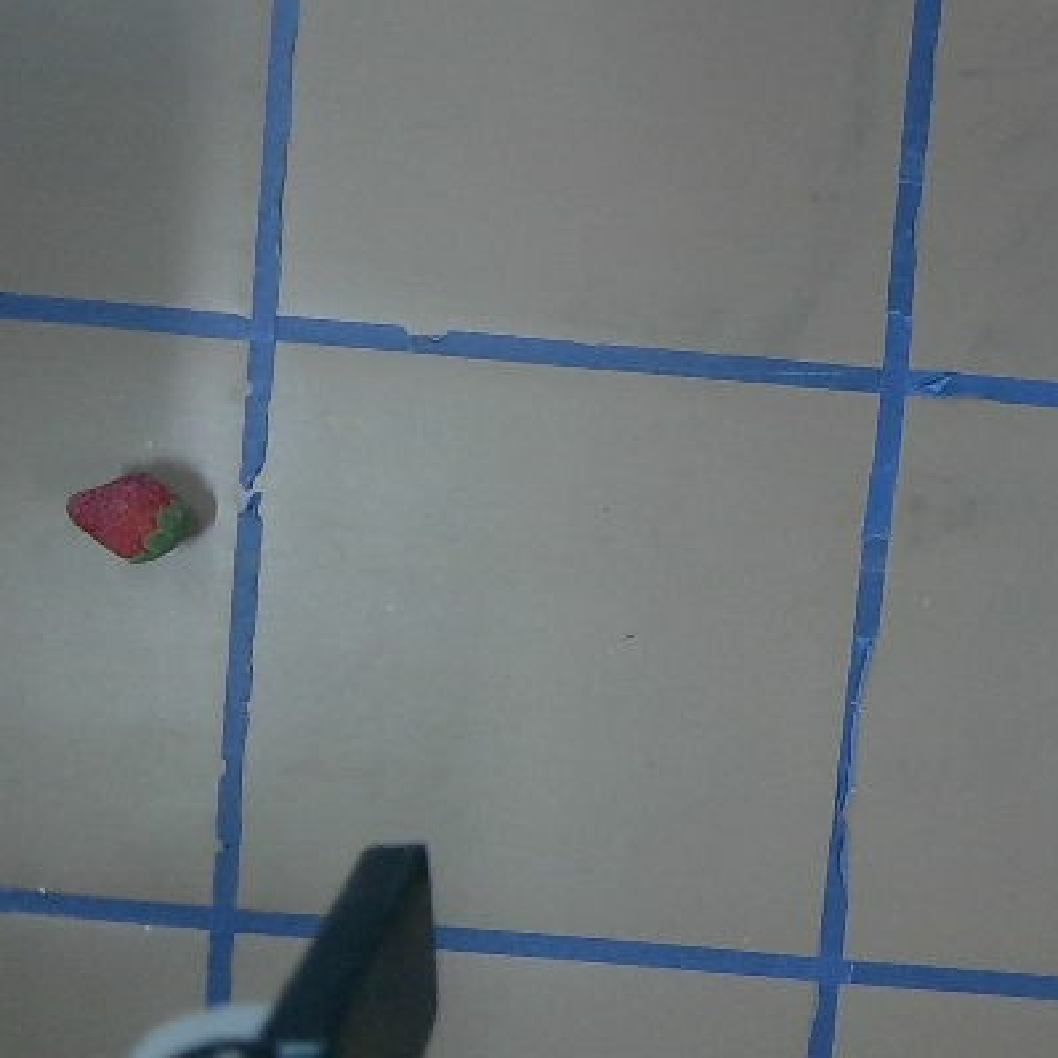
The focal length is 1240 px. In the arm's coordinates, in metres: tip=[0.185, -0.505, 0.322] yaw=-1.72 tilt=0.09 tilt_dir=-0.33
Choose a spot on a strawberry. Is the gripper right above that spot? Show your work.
Strawberry: at (131, 514)
Going straight down, the gripper lands at: (733, 562)
Gap right in the picture ≈ -0.219 m
Gap up in the picture ≈ 0.027 m
Picture right, in the arm's axes = (cos(yaw), sin(yaw)) = (cos(-1.72), sin(-1.72)) = (-0.149, -0.989)
Picture up, in the arm's axes = (-sin(yaw), cos(yaw)) = (0.989, -0.149)
Move = gap right * picture right + gap up * picture up = -0.219 * (-0.149, -0.989) + 0.027 * (0.989, -0.149) = (0.059, 0.213) m
New position = tip + move = (0.185, -0.505) + (0.059, 0.213) = (0.244, -0.292) m
Distance to move = sqrt(0.059^2 + 0.213^2) = 0.221 m
Lined up (within 0.02 m)? 0.221 >= 0.02, so no
